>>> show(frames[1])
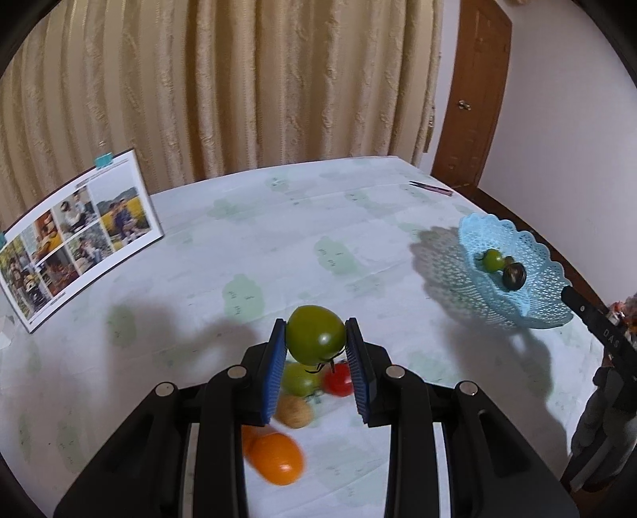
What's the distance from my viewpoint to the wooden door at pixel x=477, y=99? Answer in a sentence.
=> The camera is 1.279 m from the wooden door at pixel x=477, y=99.
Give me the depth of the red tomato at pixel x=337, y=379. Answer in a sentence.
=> The depth is 0.174 m.
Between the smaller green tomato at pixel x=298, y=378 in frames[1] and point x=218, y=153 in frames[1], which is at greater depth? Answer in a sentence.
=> Point x=218, y=153 in frames[1] is more distant.
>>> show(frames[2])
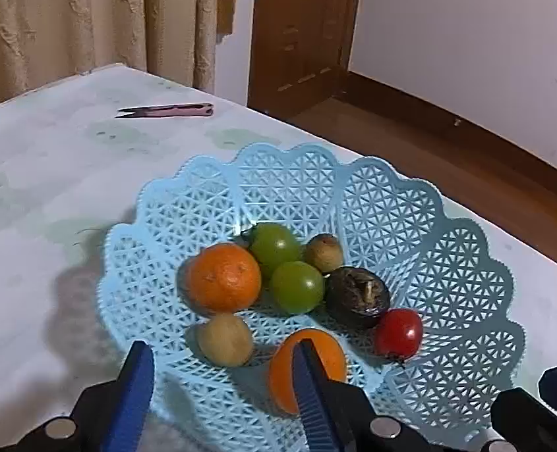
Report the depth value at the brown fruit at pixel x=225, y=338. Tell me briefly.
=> Somewhere near 0.187 m.
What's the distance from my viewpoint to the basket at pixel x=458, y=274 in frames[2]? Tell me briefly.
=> Maybe 0.230 m.
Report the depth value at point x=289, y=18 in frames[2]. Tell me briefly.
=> Estimated at 1.672 m.
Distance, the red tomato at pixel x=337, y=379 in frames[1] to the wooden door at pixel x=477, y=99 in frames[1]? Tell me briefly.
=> Just about 2.165 m.
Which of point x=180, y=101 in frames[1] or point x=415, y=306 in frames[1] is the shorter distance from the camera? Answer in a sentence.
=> Pretty sure it's point x=415, y=306 in frames[1].
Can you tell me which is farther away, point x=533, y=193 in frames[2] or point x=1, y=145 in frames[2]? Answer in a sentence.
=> My answer is point x=533, y=193 in frames[2].
